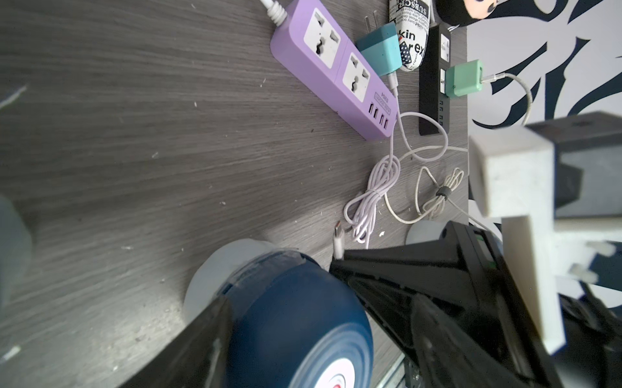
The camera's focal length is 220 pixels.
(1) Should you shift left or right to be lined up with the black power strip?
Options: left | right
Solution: right
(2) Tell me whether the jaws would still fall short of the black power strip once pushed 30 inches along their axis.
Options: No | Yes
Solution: No
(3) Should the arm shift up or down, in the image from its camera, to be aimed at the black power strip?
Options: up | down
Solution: up
